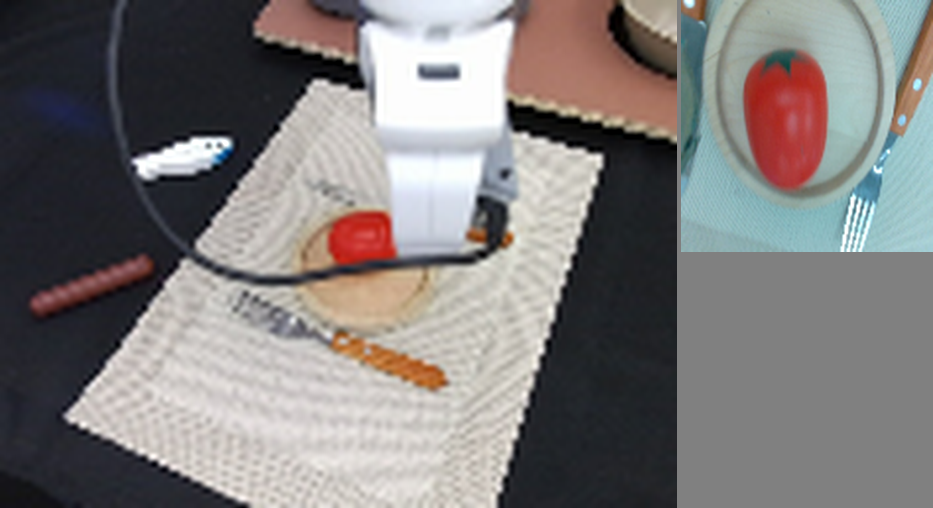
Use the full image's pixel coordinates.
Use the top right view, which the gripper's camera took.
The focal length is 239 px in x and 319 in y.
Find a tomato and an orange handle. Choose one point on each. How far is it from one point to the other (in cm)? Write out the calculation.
Tomato: at (784, 117), depth ≈ 15.0 cm
Orange handle: at (912, 83), depth ≈ 18.8 cm
Gap in the image plane ≈ 9.8 cm
Depth gap = 18.8 - 15.0 = 3.8 cm
Total distance = sqrt(gap in the image plane^2 + depth gap^2) = sqrt(9.8^2 + 3.8^2) = 10.5 cm
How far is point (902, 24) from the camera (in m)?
0.180
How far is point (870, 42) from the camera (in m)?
0.178
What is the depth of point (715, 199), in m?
0.222
